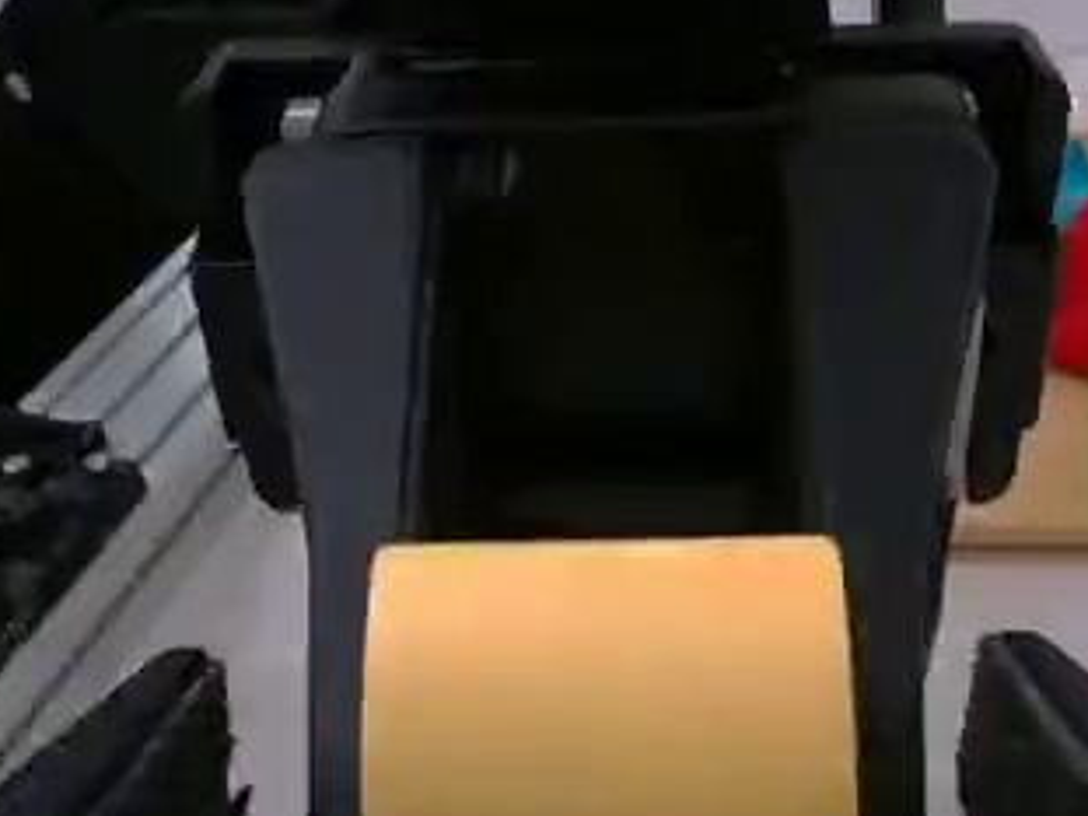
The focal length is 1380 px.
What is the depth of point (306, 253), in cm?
13.1
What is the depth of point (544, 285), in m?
0.152
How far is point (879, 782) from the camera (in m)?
0.097
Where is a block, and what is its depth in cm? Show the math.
Pixel: (610, 758)
Edge pixels: (362, 786), (855, 786)
Apparent span = 855 − 362 = 493 px
Real span ≈ 3.1 cm
Distance = focal length × real span ÷ apparent span = 1380 × 3.1 ÷ 493 = 8.7 cm
